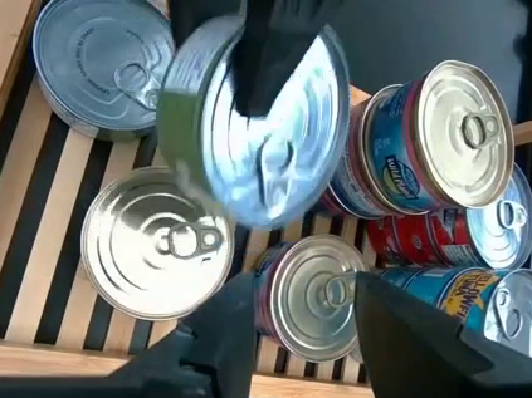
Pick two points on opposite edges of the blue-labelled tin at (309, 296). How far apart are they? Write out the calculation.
Physical size ≈ 8.6 cm
Edge pixels: (303, 358), (316, 235)
Size in pixels = sqrt((316 - 303)^2 + (358 - 235)^2) = 124 px
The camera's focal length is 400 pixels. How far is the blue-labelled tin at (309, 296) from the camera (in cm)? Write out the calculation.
Depth = focal length * physical size / size in pixels = 400 * 8.6 / 124 = 27.7 cm
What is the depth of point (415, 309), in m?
0.080
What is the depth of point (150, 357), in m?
0.063
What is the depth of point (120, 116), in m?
0.240
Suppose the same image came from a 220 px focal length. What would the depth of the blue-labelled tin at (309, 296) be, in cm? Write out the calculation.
Depth = focal length * physical size / size in pixels = 220 * 8.6 / 124 = 15.3 cm
